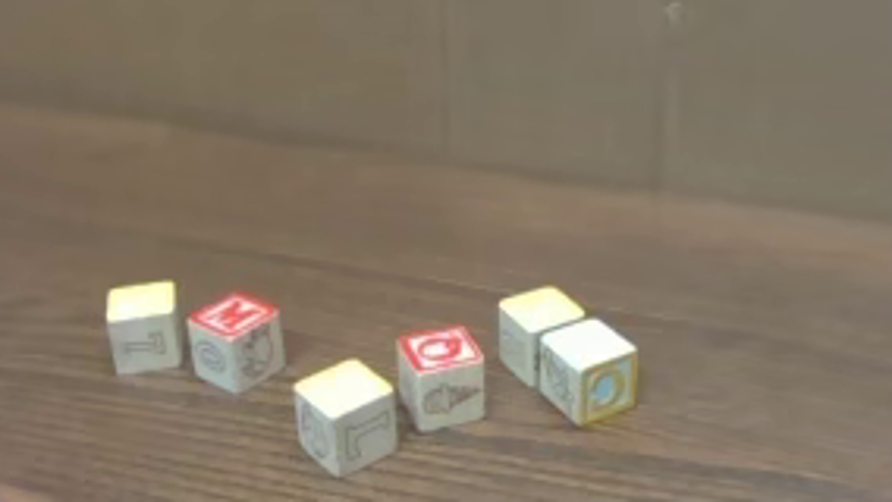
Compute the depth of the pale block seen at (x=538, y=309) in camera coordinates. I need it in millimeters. 459 mm.
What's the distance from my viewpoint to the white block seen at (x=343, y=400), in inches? 15.7 in.
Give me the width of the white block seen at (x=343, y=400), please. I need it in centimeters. 3.9 cm.
